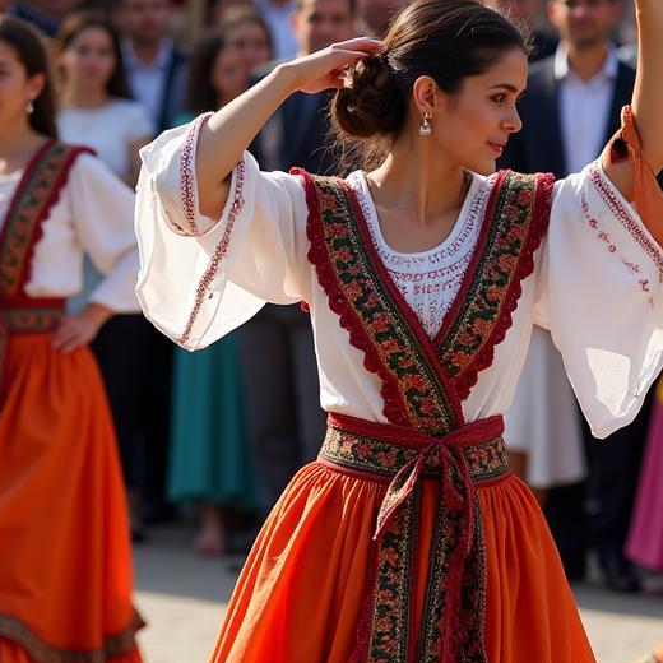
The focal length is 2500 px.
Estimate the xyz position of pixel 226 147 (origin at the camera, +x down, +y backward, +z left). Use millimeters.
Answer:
(-296, -4050, 169)

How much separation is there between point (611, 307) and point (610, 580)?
6.07 m

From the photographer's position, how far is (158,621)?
366 inches

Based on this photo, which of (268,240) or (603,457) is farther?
(603,457)

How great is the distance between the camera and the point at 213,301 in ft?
13.9

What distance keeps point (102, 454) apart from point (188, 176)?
282 cm

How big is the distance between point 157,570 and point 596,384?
251 inches

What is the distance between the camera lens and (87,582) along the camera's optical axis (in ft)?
22.1

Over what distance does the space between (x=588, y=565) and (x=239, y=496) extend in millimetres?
1572

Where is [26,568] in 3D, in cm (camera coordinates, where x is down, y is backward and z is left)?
(62, -660, 81)

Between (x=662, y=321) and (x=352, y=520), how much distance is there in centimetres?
63

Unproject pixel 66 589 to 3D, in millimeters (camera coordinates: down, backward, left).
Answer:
(693, -6707, 710)

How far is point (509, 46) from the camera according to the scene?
4179 millimetres

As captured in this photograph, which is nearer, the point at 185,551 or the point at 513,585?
the point at 513,585

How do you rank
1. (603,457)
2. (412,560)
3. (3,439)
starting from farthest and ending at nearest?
(603,457) > (3,439) > (412,560)

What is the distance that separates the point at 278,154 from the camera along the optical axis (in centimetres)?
1016

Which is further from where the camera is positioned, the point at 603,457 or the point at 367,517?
the point at 603,457

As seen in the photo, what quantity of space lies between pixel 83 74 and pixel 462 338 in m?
6.27

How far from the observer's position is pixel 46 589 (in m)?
6.62

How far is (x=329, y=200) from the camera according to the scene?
166 inches

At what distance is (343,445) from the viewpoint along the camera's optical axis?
13.9 feet

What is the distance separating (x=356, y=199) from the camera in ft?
13.9

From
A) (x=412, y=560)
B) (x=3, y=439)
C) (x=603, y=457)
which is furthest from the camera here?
(x=603, y=457)
